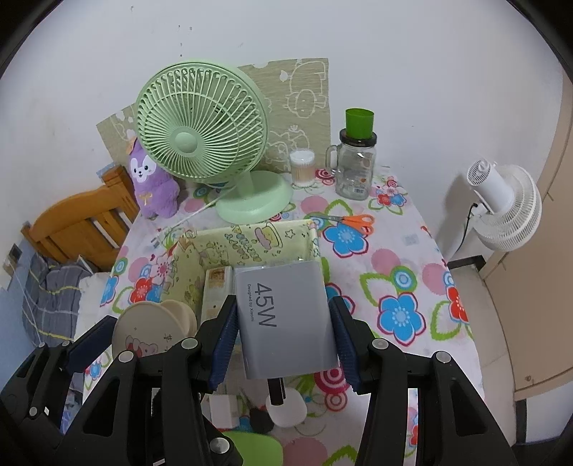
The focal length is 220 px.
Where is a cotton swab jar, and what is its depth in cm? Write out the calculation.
Position in the image: (301, 157)
Edge pixels: (291, 168), (315, 167)
Size in pixels = √((315 − 291)² + (168 − 167)²) = 24 px
True size ≈ 5.2 cm
Distance = focal length × true size / size in pixels = 220 × 5.2 / 24 = 47.7 cm
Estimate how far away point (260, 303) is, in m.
0.103
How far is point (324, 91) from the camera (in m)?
0.389
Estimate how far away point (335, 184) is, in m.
0.487
